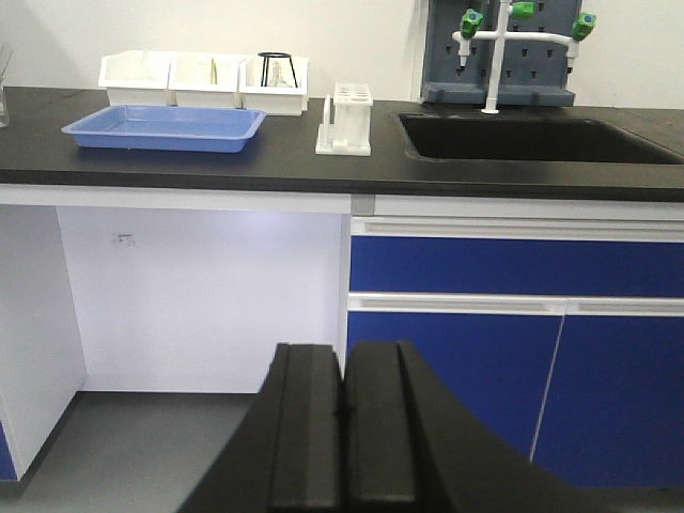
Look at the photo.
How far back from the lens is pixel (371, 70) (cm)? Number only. 146.7
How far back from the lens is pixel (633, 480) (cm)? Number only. 110.4
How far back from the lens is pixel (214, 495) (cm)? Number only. 6.8
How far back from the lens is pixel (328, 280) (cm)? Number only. 131.6
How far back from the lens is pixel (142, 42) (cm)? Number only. 143.9
